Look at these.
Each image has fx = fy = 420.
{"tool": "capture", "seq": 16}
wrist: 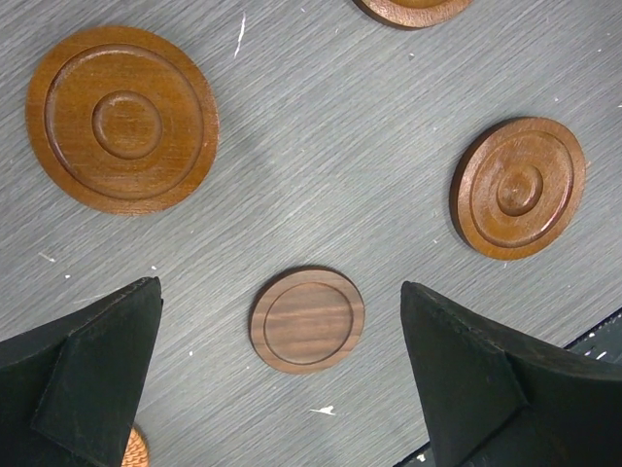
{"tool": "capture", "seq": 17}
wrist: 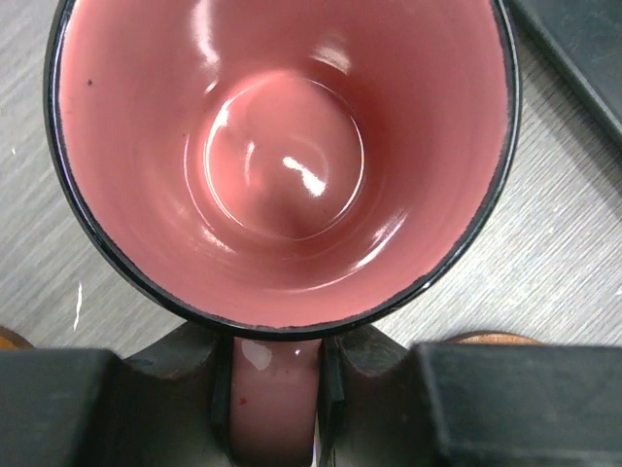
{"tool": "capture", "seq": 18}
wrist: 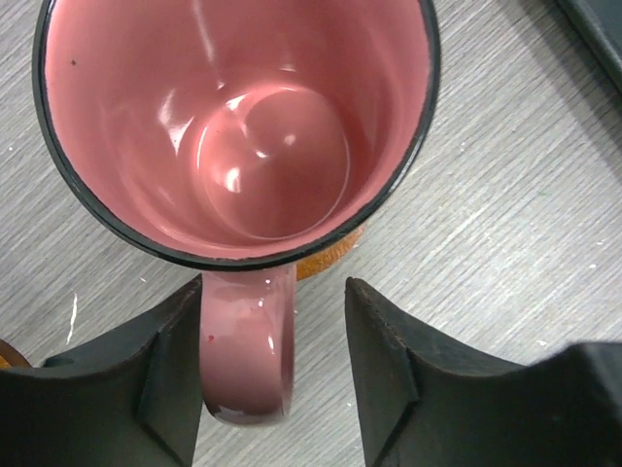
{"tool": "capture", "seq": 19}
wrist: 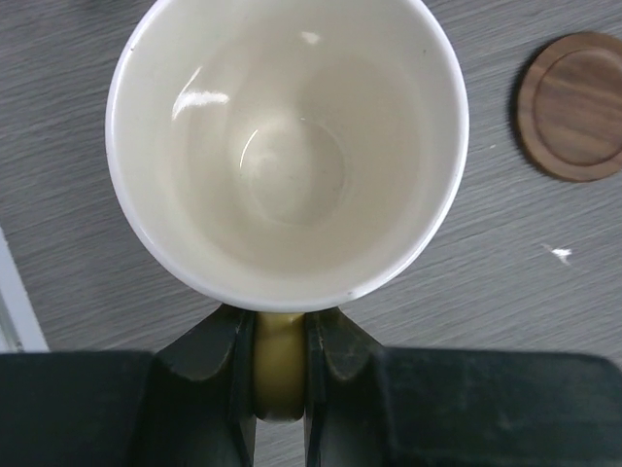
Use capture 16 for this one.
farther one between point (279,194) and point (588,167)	Point (588,167).
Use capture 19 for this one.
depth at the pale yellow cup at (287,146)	14 centimeters.
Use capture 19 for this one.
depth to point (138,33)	9 centimeters.
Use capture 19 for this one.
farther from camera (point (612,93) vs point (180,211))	Point (612,93).
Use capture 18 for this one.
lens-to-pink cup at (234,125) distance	16 centimeters.
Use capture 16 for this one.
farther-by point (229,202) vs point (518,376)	21 centimeters.
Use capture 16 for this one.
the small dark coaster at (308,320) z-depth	32 centimeters.
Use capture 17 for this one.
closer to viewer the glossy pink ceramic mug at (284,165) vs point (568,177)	The glossy pink ceramic mug at (284,165).
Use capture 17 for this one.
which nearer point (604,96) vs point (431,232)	Point (431,232).
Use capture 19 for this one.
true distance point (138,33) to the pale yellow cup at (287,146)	6 centimeters.
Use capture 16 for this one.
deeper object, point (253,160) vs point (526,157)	Point (526,157).
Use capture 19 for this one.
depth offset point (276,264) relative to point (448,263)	-15 centimeters.
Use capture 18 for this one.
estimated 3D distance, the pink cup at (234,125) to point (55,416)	13 centimeters.
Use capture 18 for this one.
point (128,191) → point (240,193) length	7 centimeters.
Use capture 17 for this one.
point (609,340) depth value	23 centimeters.
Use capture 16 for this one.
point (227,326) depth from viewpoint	31 centimeters.
